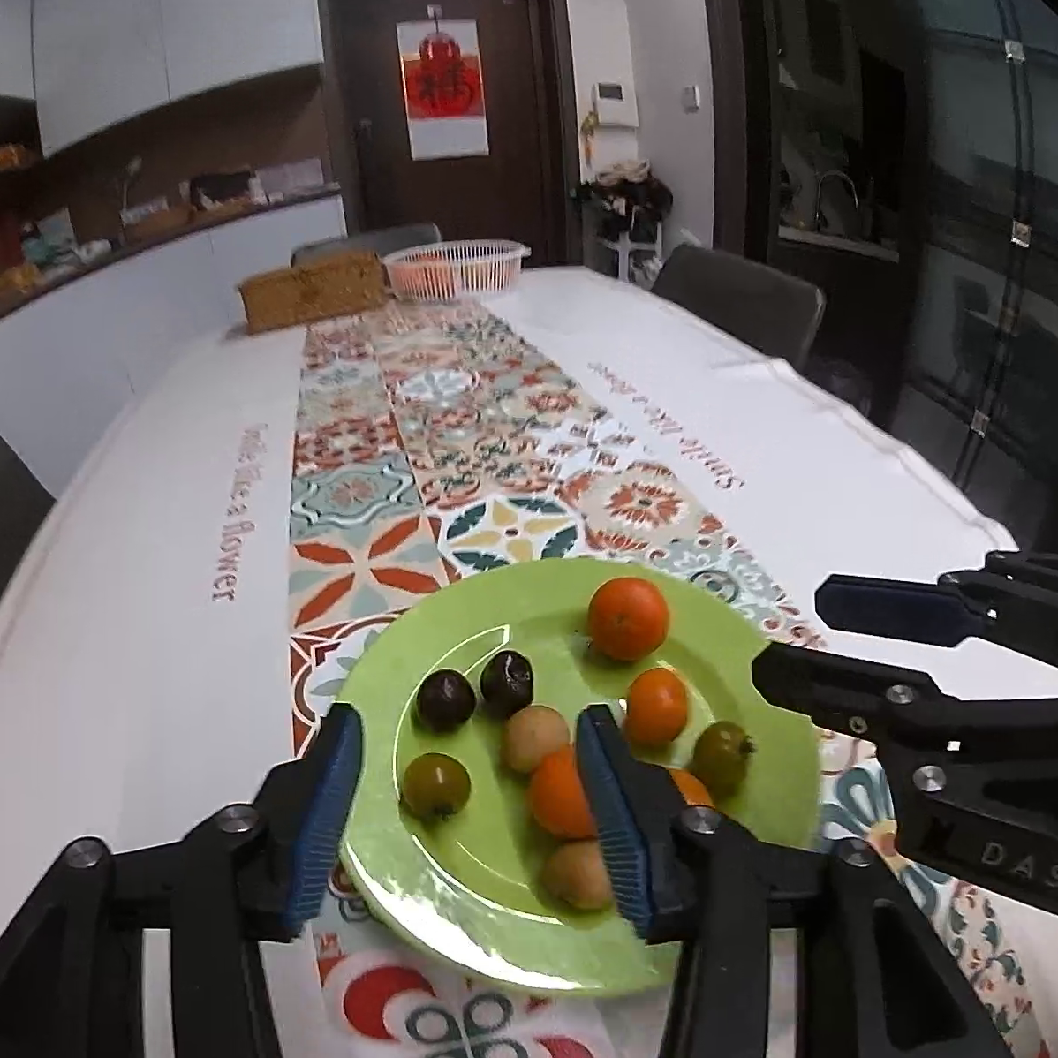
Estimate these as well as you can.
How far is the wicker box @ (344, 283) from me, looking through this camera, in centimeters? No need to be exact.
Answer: About 83 centimeters.
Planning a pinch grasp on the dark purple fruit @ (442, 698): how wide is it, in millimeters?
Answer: About 28 millimeters.
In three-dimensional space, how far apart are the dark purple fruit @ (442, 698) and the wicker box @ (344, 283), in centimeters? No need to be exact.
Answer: About 85 centimeters.
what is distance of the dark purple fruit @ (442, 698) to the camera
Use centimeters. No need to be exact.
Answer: About 23 centimeters.
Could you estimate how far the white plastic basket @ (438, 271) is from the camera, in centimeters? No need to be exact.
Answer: About 83 centimeters.
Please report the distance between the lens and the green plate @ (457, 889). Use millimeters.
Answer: About 181 millimeters.
